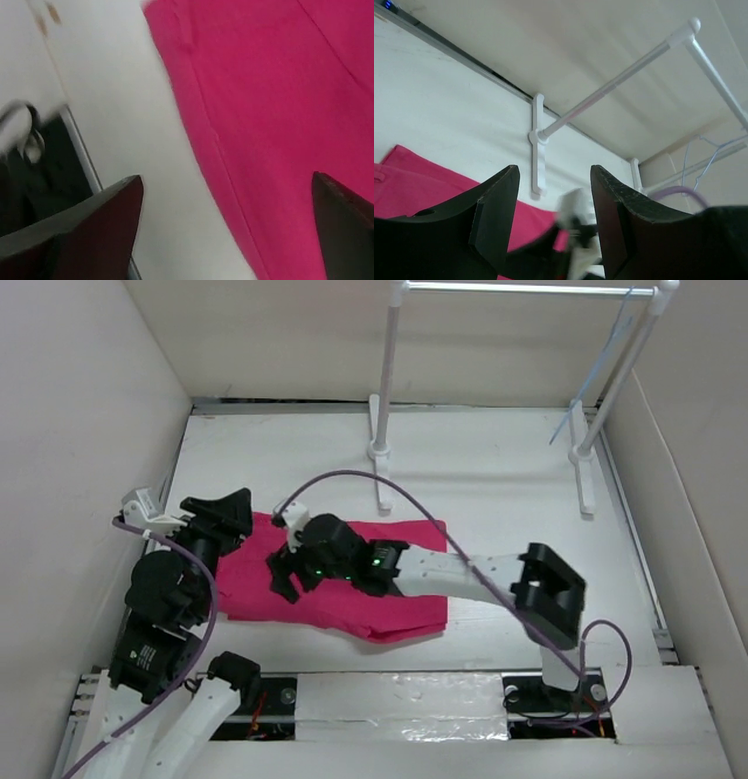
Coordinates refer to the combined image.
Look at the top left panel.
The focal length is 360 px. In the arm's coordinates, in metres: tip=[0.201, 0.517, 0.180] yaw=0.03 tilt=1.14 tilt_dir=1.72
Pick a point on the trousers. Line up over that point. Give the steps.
Trousers: pixel (357, 97)
Where the gripper would land: (280, 204)
Gap right in the picture ≈ 0.062 m
Gap up in the picture ≈ 0.077 m
Picture right, in the arm's axes = (cos(yaw), sin(yaw)) = (cos(0.03), sin(0.03)) = (1.000, 0.030)
Picture up, in the arm's axes = (-sin(yaw), cos(yaw)) = (-0.030, 1.000)
Move = gap right × picture right + gap up × picture up = 0.062 × (1.000, 0.030) + 0.077 × (-0.030, 1.000) = (0.060, 0.079) m
Goal = tip + move = (0.201, 0.517) + (0.060, 0.079) = (0.261, 0.596) m
Length of the move = √(0.060² + 0.079²) = 0.099 m
Lined up to begin with (within 0.02 m)? 0.099 ≥ 0.02, so no
